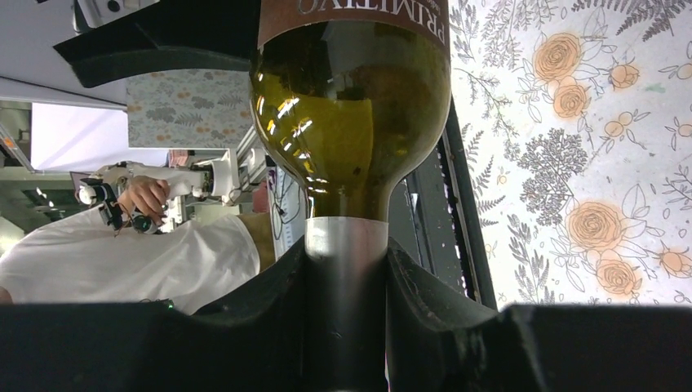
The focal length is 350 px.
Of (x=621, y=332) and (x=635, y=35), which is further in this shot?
(x=635, y=35)

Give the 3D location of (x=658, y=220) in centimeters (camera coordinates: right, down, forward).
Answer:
(22.2, 1.4, 25.0)

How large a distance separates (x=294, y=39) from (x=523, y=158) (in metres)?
0.291

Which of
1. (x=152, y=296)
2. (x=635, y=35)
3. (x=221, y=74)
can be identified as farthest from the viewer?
(x=221, y=74)

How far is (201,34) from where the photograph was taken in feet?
0.521

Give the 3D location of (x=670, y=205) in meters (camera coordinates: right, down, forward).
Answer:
(0.225, 0.004, 0.244)

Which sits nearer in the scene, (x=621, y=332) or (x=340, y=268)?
(x=621, y=332)

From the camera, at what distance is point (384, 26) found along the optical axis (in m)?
0.105

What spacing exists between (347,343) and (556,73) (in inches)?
12.19

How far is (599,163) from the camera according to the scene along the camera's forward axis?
0.280 m

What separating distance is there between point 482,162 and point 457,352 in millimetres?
351

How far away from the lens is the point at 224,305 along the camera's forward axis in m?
0.078

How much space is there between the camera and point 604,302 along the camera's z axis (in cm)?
28.1

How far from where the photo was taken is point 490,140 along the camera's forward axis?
1.191 feet

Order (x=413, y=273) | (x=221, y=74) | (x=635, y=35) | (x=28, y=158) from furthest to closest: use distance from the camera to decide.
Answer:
(x=28, y=158), (x=221, y=74), (x=635, y=35), (x=413, y=273)

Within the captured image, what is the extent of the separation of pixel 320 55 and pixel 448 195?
336 mm

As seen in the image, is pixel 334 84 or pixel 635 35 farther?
pixel 635 35

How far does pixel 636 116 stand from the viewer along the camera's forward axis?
0.258 meters

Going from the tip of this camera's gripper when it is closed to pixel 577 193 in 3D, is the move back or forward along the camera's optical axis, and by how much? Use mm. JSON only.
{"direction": "forward", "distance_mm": 145}

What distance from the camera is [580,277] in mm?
295

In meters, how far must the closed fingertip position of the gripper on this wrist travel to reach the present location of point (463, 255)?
0.286

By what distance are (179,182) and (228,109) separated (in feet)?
4.427

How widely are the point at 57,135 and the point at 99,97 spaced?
2.783 ft

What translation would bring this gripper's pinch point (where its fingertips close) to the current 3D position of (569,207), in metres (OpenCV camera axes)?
(0.190, -0.012, 0.152)

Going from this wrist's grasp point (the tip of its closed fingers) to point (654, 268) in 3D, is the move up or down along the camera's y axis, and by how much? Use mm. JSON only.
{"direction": "down", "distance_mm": 31}

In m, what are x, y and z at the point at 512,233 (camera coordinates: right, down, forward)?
(0.161, 0.033, 0.347)

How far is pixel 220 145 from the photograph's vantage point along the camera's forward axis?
2.116m
